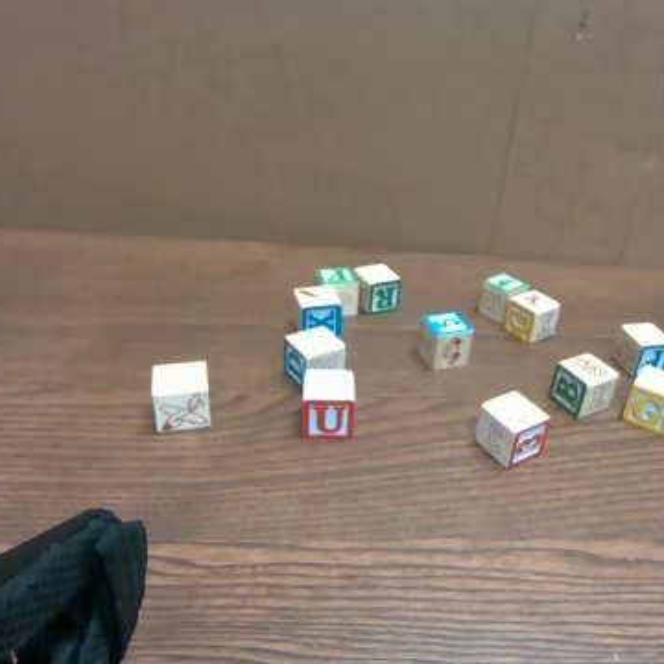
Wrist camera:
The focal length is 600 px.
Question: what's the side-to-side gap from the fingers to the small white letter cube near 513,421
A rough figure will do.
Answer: Right 6 cm.

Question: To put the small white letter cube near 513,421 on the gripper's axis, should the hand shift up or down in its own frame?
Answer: Down.

